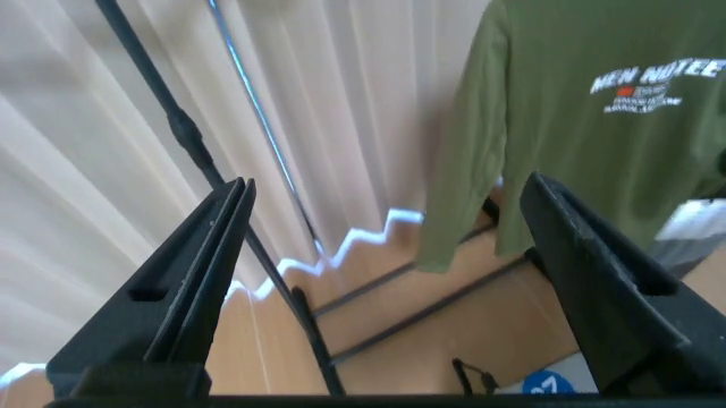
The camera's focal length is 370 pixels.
**ok so the spot at pixel [278, 173] and the spot at pixel [545, 320], which one is further away from the camera in this shot**
The spot at pixel [545, 320]

**Tell me the distance between the spot at pixel [311, 86] and the spot at pixel [278, 173]. In centimeters, please.**
22.0 centimeters

**I'd like to know the distance between the spot at pixel [238, 109] and the spot at pixel [389, 120]. In centimeters, please.**
36.7 centimeters

**How far into the scene is the spot at pixel [346, 307], counting from the camera? In centimeters, please.**
118.1 centimeters

**I need to know which is nearer the camera, the spot at pixel [311, 86] or the spot at pixel [360, 180].**
The spot at pixel [311, 86]

**Find the depth of the spot at pixel [238, 109]. In centimeters, please.**
75.3 centimeters

**What's the spatial distance between the spot at pixel [545, 320] and the spot at pixel [360, 180]? In centimeters, please.**
68.7 centimeters

**What's the camera depth reading for the spot at pixel [389, 120]? In centimeters, please.**
92.8 centimeters

